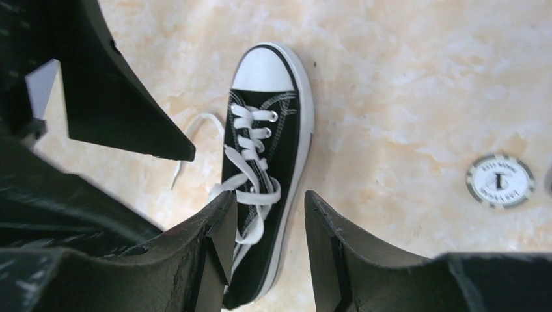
> Approaching the round grey-and-white token at (x=499, y=175) to sweep it over to the sneaker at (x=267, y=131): come at it from the left or right, in camera terms?
right
> If the round grey-and-white token at (x=499, y=175) slid into the sneaker, which way would the sneaker get knocked from the camera's view, right or left?
left
